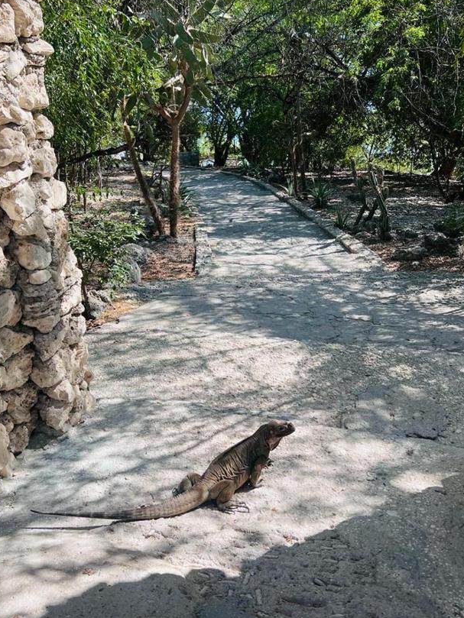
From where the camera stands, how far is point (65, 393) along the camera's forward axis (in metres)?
4.51

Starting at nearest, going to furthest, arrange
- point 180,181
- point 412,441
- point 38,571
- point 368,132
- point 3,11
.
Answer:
point 38,571 → point 3,11 → point 412,441 → point 368,132 → point 180,181

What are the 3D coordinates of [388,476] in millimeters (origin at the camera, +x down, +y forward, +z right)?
(1164, 4290, 1090)

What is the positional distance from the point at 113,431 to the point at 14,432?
0.78m

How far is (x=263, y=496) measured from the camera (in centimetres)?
411

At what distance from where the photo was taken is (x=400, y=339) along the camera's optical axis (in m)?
7.17

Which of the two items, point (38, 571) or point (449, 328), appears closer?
point (38, 571)

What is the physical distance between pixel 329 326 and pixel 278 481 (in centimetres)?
360

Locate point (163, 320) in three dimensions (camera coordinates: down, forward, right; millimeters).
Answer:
(143, 7654, -853)

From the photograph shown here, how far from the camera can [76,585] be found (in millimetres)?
2766

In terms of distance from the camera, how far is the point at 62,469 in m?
4.17

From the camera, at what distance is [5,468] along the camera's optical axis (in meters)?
3.95

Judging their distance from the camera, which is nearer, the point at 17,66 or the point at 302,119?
the point at 17,66

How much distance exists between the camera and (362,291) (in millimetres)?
9170

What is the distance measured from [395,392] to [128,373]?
256 centimetres

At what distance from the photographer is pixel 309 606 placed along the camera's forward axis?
9.48ft

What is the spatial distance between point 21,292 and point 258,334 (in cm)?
357

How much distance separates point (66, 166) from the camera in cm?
1206

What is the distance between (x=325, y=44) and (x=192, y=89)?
16.4ft

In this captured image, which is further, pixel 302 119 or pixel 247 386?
pixel 302 119

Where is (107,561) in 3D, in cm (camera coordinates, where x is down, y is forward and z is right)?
(123, 300, -61)

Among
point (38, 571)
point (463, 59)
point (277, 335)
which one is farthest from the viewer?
point (463, 59)

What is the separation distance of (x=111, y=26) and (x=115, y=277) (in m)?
3.44
